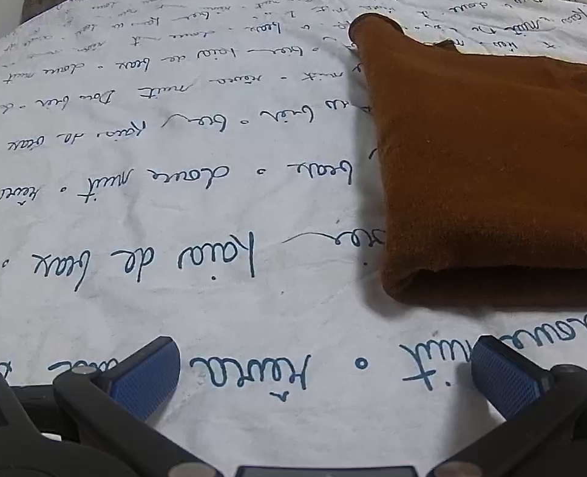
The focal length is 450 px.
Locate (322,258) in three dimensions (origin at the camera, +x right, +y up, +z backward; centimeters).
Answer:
(1.2, -0.9, -19.8)

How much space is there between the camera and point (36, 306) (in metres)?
0.182

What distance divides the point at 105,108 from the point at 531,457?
14.04 inches

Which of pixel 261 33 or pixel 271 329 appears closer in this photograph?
pixel 271 329

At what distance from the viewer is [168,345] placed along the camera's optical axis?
0.139m

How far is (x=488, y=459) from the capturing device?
0.197 feet

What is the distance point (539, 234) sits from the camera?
0.152 metres

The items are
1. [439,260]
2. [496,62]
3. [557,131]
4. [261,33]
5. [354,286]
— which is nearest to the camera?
[439,260]

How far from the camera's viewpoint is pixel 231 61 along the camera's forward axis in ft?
1.251

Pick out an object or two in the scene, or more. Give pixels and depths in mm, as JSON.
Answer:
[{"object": "white bedsheet", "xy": [90, 205], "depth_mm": 238}, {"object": "brown knitted garment", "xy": [533, 175], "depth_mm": 186}]

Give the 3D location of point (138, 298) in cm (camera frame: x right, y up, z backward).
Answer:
(-6.6, -2.6, -18.5)

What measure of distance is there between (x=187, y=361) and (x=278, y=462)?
0.170ft

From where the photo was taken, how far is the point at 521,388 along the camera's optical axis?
0.099 meters

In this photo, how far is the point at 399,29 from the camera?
1.237ft

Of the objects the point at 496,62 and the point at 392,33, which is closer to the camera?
the point at 496,62

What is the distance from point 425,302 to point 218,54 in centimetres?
32.0

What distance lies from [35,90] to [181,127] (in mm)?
195

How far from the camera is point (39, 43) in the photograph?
18.45 inches
